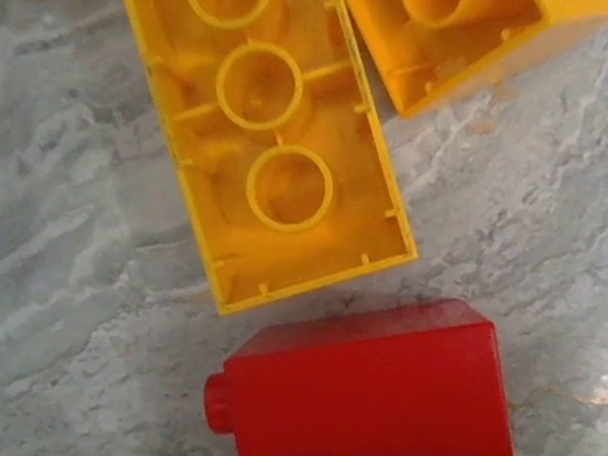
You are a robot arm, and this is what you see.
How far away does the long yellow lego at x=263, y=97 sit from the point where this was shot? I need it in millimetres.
102 mm
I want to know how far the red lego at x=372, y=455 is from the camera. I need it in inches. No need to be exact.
3 in
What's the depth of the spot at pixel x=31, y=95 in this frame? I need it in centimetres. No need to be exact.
12 cm
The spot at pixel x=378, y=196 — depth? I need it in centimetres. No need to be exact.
9 cm
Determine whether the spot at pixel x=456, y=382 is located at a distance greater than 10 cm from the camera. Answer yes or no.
No
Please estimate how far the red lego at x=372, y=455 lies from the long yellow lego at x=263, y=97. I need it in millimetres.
59 mm
